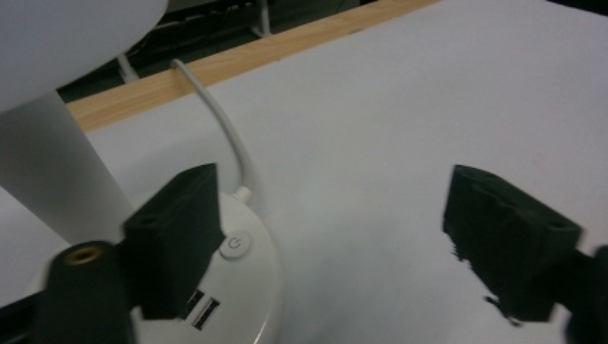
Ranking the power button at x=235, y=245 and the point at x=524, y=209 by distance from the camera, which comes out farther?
The power button at x=235, y=245
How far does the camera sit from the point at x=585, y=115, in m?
0.267 m
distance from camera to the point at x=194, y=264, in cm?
7.7 cm
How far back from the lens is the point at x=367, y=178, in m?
0.221 m
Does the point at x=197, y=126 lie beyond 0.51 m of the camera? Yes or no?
No
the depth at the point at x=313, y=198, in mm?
210 mm
